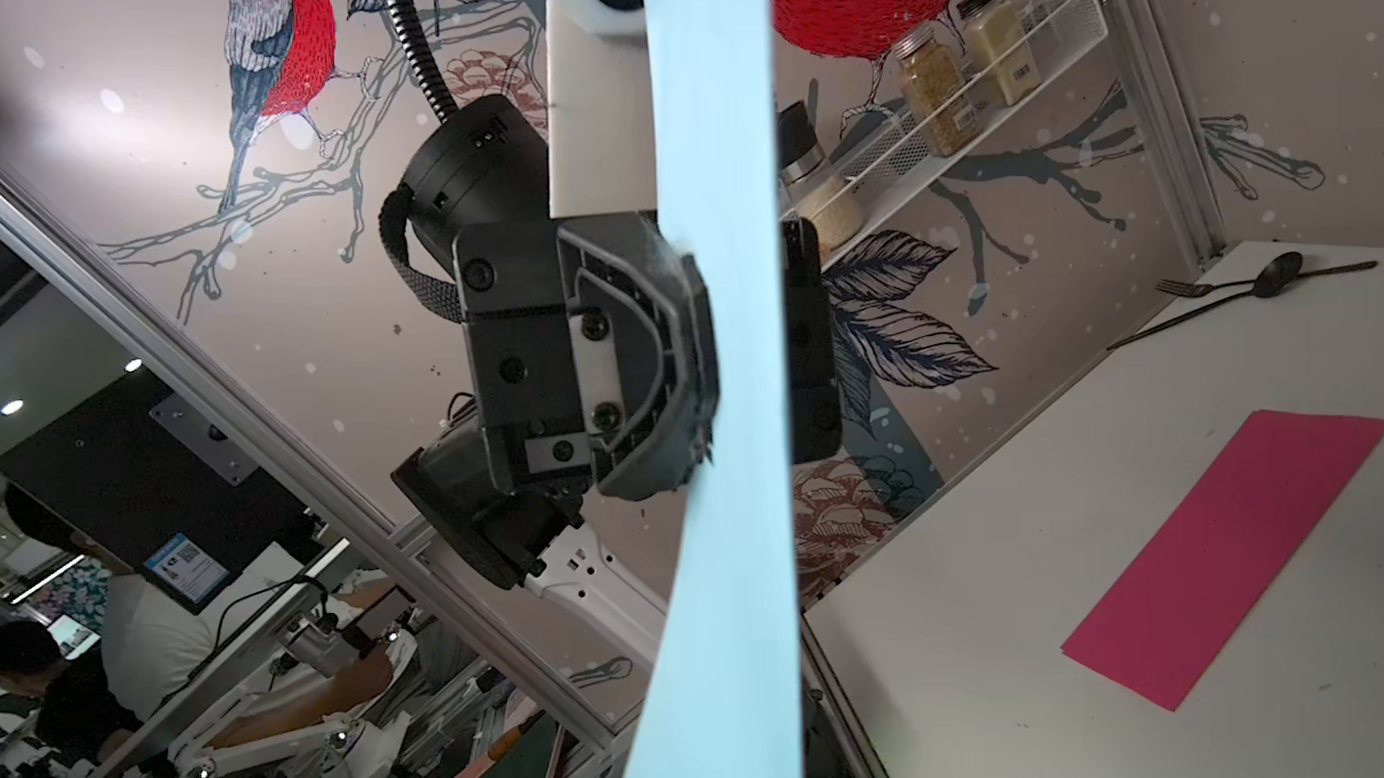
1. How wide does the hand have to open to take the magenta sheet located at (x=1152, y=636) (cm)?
9.7 centimeters.
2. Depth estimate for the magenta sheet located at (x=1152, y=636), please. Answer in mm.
546 millimeters.
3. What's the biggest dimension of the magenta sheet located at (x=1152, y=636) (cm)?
29.6 centimeters.
